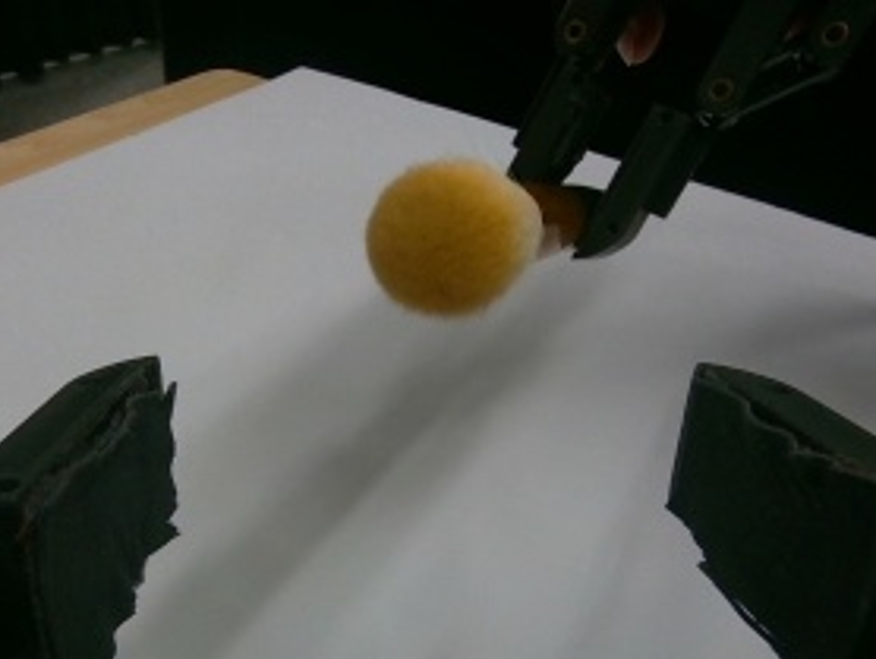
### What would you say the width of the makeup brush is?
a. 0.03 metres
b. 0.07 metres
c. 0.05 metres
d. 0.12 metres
a

